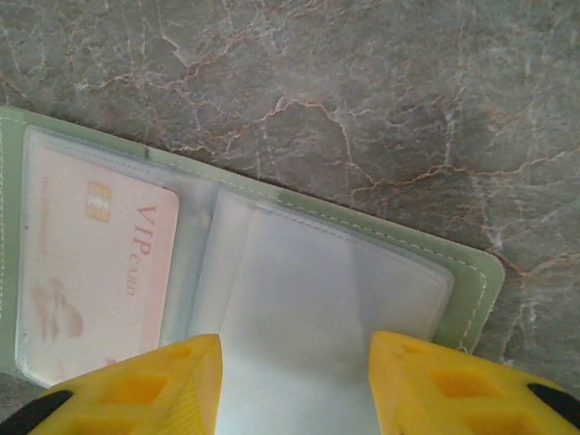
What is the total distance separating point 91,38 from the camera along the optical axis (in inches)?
4.34

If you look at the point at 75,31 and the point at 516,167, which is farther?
the point at 75,31

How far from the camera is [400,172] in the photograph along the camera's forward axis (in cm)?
8.8

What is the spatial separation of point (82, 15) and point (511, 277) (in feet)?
0.47

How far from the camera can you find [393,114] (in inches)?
3.38

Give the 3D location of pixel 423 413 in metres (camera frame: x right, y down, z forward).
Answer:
(0.022, 0.033, 0.058)

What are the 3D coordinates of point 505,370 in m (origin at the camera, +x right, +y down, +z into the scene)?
(0.041, 0.030, 0.069)

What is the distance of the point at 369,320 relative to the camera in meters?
0.10

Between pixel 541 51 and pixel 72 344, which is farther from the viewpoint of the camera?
pixel 72 344

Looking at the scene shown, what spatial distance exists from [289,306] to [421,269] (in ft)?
0.13

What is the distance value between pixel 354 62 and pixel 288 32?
19 mm

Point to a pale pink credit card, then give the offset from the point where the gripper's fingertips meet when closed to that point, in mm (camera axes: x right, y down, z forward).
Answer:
[95,267], offset (-64, -18, 20)

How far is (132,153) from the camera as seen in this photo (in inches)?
4.32

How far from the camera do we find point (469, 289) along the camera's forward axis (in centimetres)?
8.7

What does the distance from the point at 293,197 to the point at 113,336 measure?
78 mm

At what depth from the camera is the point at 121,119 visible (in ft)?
0.37

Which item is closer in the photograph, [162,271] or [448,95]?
[448,95]

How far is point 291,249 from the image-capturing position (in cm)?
10.0
